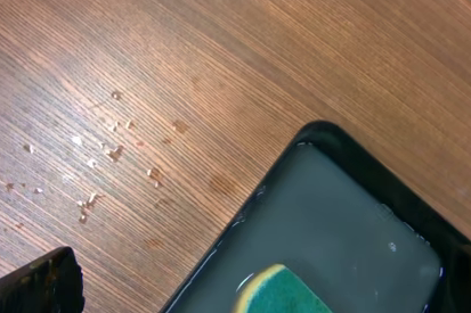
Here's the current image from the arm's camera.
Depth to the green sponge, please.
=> roughly 263mm
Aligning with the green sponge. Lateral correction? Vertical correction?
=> right by 10mm, down by 156mm
